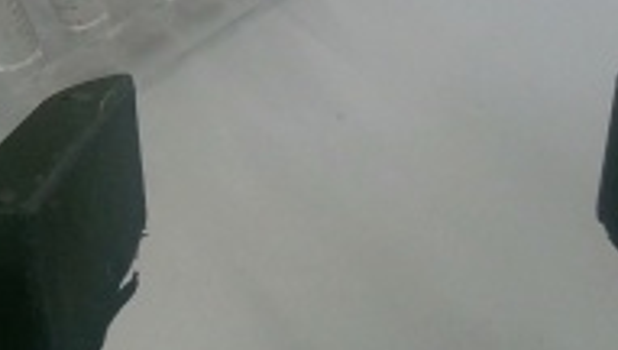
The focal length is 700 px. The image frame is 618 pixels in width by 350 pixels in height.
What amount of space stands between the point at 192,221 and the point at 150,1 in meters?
0.074

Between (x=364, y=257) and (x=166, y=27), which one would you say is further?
(x=166, y=27)

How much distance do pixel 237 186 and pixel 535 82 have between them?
0.107 metres

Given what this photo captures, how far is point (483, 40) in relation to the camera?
0.250 m

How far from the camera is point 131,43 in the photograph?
23.6 cm

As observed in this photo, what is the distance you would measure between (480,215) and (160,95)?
0.114m

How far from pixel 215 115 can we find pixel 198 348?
8.0 centimetres

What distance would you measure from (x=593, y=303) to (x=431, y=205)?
0.171 ft

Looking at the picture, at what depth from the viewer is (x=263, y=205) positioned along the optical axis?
0.705 feet

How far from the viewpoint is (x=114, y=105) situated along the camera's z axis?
0.302ft

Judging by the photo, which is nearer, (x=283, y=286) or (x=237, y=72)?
(x=283, y=286)

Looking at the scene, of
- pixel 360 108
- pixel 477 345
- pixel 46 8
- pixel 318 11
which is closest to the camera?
pixel 477 345

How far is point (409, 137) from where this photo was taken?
0.227 m

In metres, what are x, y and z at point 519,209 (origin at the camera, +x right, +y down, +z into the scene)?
(0.063, 0.010, 0.211)

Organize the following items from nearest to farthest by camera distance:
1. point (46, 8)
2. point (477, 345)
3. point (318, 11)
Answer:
point (477, 345), point (46, 8), point (318, 11)

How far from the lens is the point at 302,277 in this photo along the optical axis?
0.202 metres

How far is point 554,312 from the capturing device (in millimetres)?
192

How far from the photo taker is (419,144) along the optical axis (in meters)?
0.226

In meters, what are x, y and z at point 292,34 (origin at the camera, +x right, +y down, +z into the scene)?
(-0.006, -0.052, 0.256)

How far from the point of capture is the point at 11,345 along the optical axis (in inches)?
2.94

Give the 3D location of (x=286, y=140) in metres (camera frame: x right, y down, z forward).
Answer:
(-0.007, -0.011, 0.229)
